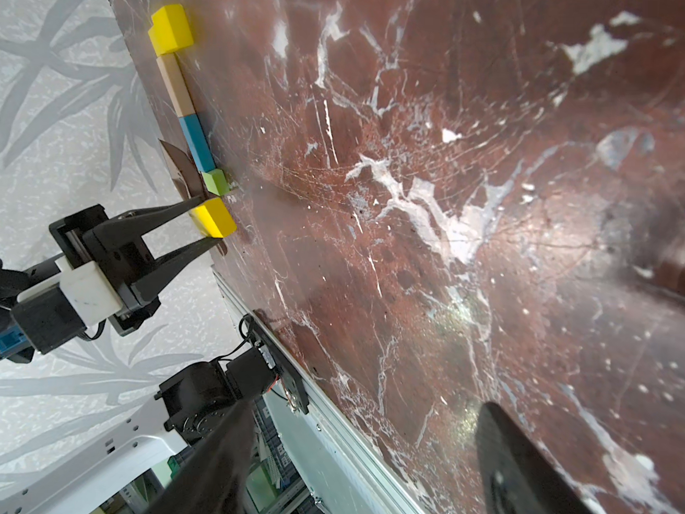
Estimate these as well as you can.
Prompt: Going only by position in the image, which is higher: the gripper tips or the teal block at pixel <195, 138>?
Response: the teal block at pixel <195, 138>

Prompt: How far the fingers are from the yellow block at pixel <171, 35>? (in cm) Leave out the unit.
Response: 32.7

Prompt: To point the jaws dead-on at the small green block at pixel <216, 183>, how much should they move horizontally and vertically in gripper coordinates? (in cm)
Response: left: 16.7 and down: 5.9

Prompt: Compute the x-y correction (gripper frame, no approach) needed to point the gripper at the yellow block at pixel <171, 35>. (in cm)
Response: left: 16.7 and up: 8.1

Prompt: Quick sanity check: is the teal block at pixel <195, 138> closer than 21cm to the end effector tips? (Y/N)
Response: N

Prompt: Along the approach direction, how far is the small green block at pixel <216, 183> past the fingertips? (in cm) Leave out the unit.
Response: 30.2

